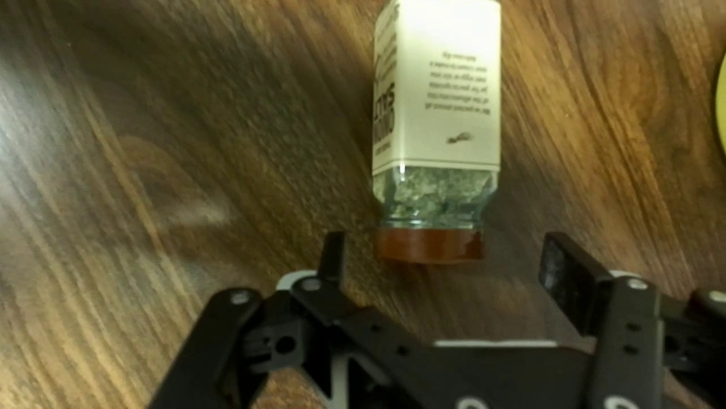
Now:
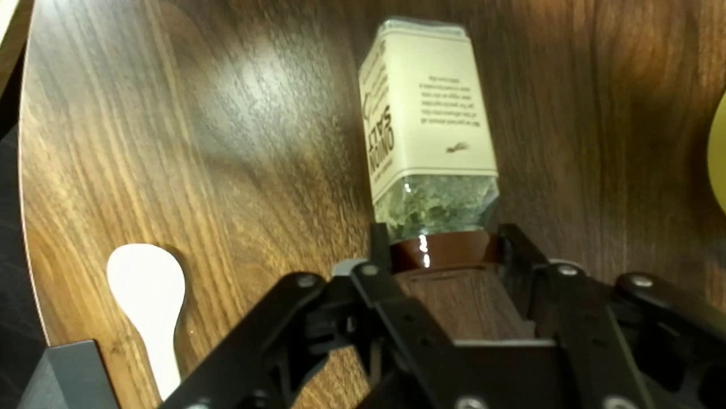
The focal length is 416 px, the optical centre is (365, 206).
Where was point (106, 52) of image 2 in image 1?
[59, 214]
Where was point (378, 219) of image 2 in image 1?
moved
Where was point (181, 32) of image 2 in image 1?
[152, 166]
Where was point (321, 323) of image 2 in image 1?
on the gripper
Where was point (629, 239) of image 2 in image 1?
[687, 257]
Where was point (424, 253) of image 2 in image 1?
moved
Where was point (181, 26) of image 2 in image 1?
[150, 160]
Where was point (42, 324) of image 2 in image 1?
out of view
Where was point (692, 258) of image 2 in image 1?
out of view
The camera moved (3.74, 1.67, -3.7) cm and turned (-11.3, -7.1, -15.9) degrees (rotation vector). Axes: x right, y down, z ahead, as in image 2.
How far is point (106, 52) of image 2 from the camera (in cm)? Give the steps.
In image 1: (59, 214)
Lens distortion: small
Without the rotation = (59, 214) rotated by (11.3, 7.1, 15.9) degrees = (143, 60)
Parallax in x = 143 - 106 = 37 px
Pixels from centre = 143 - 365 = -222 px
Depth = (focal length * move right - pixels from centre * move ahead) / parallax = (416 * 3.74 - (-222) * (-3.7)) / 37 = (1555.84 - 821.4) / 37 = 734.44 / 37 = 19.8 cm
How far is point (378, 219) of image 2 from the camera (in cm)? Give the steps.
In image 1: it moved, so can't triangulate
Depth by eye: about 17.3 cm
